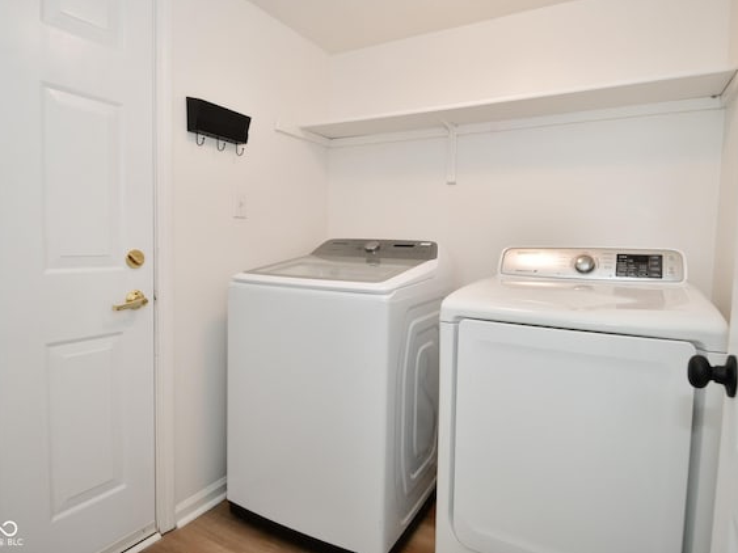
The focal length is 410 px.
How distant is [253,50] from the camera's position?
2.00m

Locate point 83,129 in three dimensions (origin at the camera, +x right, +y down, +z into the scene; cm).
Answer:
(-94, -49, 140)

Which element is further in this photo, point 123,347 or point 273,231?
point 273,231

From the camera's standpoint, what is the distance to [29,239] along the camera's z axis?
1298 millimetres

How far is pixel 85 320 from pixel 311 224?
50.1 inches

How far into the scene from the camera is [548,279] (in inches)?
63.4

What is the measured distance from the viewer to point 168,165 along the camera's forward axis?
1.63m

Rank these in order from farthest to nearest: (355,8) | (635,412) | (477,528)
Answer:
(355,8)
(477,528)
(635,412)

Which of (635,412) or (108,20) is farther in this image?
(108,20)

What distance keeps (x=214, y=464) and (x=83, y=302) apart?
939 millimetres

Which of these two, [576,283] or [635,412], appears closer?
[635,412]

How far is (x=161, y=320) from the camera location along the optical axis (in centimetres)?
166

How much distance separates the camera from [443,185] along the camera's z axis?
222cm

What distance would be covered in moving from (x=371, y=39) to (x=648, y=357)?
2145 mm

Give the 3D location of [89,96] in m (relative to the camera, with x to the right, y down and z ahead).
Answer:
(-0.93, -0.60, 1.41)

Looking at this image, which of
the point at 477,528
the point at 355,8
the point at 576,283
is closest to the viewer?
the point at 477,528

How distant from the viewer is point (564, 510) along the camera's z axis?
43.7 inches

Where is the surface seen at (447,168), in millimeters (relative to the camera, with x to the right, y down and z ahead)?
(425, -581, 2196)

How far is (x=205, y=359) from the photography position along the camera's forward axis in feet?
6.07

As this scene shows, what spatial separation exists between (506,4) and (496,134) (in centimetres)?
58

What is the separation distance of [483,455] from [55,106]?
1.71m

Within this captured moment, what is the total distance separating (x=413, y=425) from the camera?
1625mm

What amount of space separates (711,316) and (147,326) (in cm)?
182
